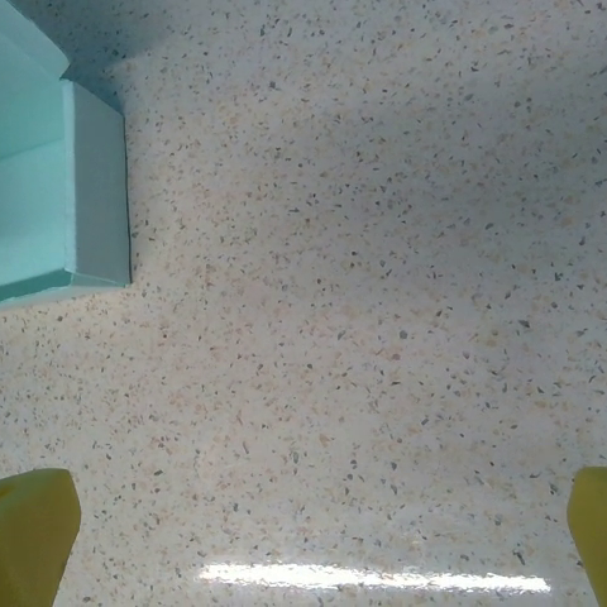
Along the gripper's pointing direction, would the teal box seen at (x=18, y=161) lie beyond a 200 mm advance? yes
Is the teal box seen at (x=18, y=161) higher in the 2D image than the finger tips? yes
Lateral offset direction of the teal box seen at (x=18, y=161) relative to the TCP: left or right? left
